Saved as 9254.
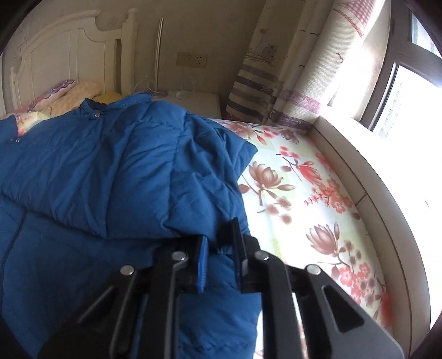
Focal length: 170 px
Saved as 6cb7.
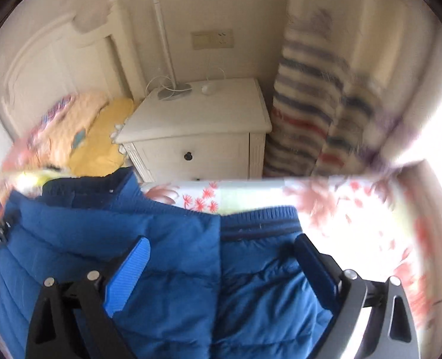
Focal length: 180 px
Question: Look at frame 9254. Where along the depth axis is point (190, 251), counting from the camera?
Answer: 84 mm

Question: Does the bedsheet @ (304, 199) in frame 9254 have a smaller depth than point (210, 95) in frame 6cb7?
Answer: yep

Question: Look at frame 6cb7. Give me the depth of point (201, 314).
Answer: 95 mm

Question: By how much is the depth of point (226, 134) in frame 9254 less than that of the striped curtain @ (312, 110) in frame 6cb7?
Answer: 282 mm

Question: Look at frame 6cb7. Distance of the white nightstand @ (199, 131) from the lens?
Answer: 551 mm

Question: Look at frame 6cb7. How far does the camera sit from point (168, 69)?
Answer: 736 mm

